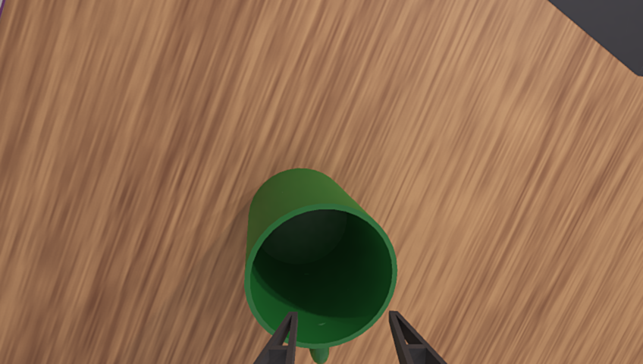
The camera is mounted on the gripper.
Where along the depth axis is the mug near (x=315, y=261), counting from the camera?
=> 32.3 centimeters
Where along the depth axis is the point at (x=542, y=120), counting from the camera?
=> 33.8 centimeters
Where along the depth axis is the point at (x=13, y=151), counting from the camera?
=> 27.4 centimeters
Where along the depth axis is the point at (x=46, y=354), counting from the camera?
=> 30.7 centimeters
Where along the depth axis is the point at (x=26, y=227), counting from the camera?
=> 28.6 centimeters
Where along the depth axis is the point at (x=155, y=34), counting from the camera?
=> 27.5 centimeters
